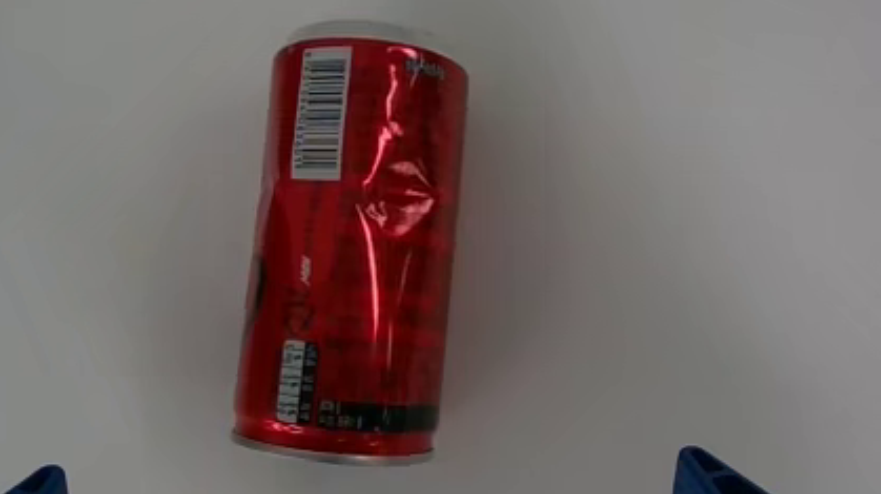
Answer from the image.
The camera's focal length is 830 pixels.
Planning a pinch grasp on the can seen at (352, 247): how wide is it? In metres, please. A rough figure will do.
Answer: It measures about 0.05 metres.
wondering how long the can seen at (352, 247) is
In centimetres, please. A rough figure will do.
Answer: close to 10 centimetres
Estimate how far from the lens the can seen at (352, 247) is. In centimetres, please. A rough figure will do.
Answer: About 19 centimetres.
